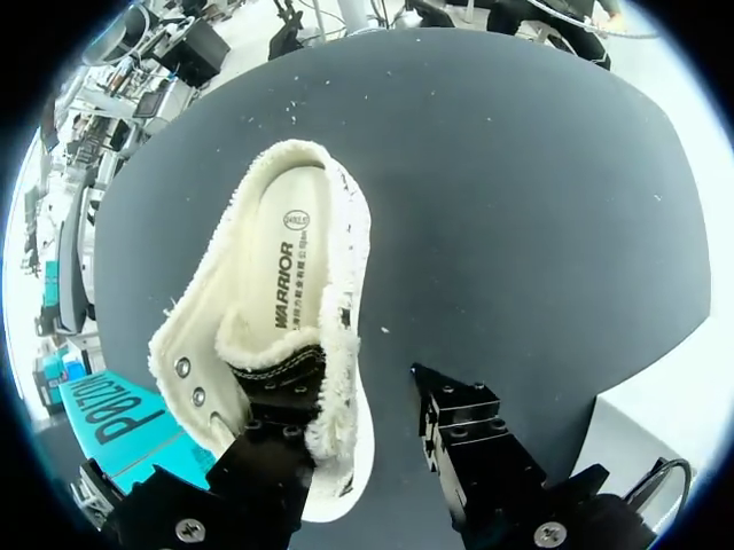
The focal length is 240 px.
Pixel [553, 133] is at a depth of 136 mm.
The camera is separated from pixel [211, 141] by 171 mm.
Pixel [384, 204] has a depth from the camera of 153 mm.
